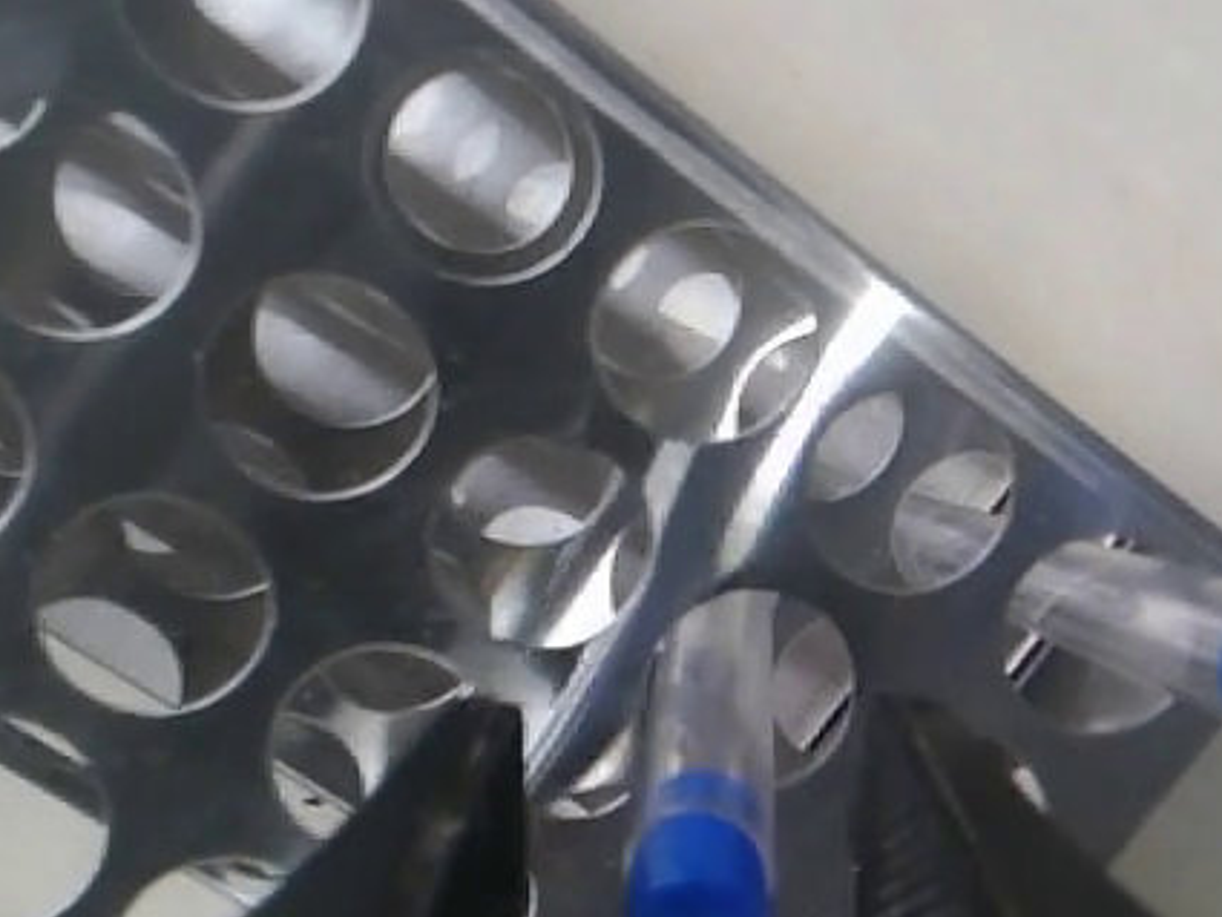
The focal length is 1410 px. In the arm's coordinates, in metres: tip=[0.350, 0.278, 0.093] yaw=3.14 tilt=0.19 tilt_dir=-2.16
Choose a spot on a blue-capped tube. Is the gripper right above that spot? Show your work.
Blue-capped tube: pixel (705, 869)
Spot straight below the gripper: (700, 796)
Gap right in the image ≈ -0.001 m
Gap up in the image ≈ -0.001 m
Image right, in the arm's axes = (cos(yaw), sin(yaw)) = (cos(3.14), sin(3.14)) = (-1.000, 0.002)
Image up, in the arm's axes = (-sin(yaw), cos(yaw)) = (-0.002, -1.000)
Move = gap right × image right + gap up × image up = -0.001 × (-1.000, 0.002) + (-0.001) × (-0.002, -1.000) = (0.001, 0.001) m
Goal = tip + move = (0.350, 0.278) + (0.001, 0.001) = (0.351, 0.279) m
Distance to move = √(0.001² + 0.001²) = 0.001 m
Lined up (within 0.02 m)? 0.001 < 0.02, so yes
